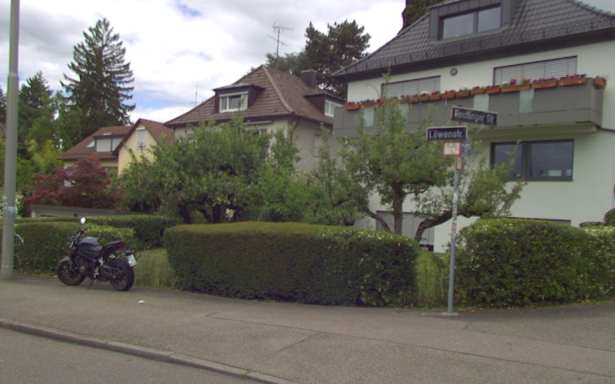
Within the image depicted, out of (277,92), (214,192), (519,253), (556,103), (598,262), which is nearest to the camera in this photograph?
(519,253)

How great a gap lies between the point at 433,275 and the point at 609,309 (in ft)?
7.96

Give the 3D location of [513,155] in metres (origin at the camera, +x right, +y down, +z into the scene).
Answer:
(3.91, -0.68, 11.02)

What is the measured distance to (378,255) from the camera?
8.47 m

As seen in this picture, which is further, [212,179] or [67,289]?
[212,179]

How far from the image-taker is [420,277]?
868 cm

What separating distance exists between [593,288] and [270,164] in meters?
6.76

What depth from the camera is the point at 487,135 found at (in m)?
20.9

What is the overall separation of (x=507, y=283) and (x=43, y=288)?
844 cm

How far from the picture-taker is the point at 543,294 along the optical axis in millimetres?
8532

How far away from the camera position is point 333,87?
53.3m

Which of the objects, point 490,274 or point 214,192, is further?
point 214,192

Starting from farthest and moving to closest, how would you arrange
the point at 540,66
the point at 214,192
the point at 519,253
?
the point at 540,66 → the point at 214,192 → the point at 519,253

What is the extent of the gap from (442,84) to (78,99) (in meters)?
67.1

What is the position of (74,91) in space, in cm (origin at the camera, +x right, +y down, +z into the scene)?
(-3321, -1396, 7447)

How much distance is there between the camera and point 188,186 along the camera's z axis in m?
12.5

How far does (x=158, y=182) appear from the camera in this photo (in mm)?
11993

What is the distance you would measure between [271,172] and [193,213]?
3.32m

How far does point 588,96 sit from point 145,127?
118ft

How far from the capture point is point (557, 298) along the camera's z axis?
8694 mm

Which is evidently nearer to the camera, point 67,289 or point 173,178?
point 67,289

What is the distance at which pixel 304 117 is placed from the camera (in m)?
32.4

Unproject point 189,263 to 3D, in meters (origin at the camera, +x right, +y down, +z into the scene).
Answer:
(-2.20, 1.29, 9.94)
